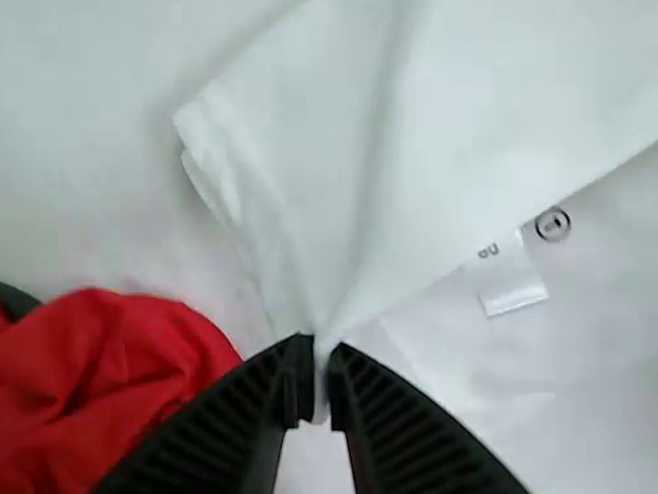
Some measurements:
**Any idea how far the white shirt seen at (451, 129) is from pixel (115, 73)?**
Approx. 12.1cm.

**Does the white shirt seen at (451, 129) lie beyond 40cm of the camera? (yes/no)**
No.

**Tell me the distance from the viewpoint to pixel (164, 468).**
Approx. 8.9cm.

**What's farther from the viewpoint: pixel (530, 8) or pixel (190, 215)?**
Pixel (190, 215).

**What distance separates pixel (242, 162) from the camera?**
Approx. 20.4cm.

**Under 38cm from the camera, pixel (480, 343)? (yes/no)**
Yes.

